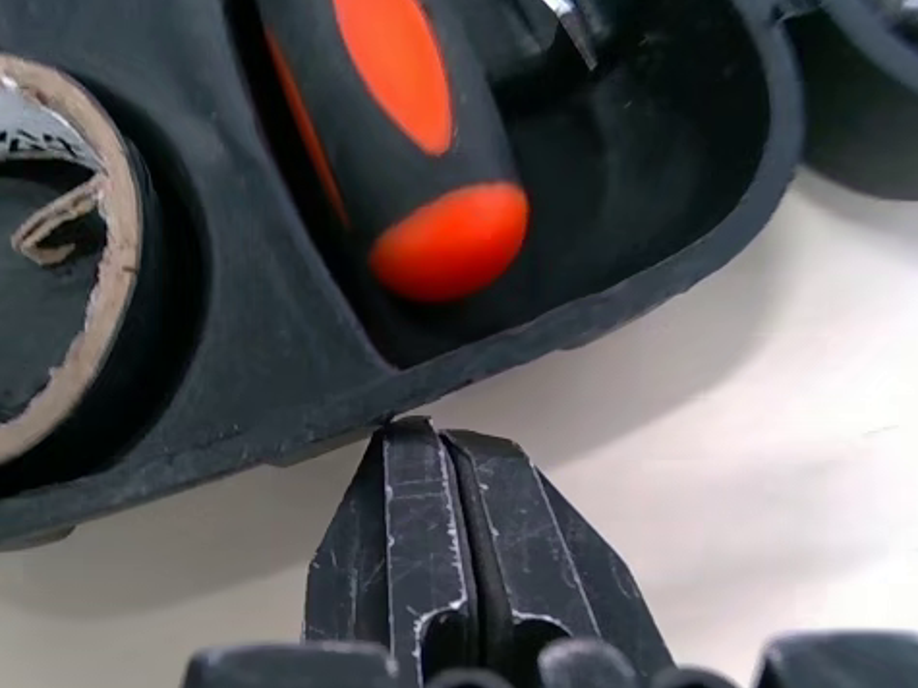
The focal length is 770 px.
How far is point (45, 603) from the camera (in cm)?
11.7
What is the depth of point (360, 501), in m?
0.082
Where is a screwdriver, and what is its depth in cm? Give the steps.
Position in the image: (379, 70)
Edges: (308, 150), (487, 84)
Size in pixels = sqrt((487 - 308)^2 + (150 - 84)^2) = 191 px
True size: about 2.7 cm
Depth = focal length * true size / size in pixels = 770 * 2.7 / 191 = 10.9 cm
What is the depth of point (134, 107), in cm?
11.0
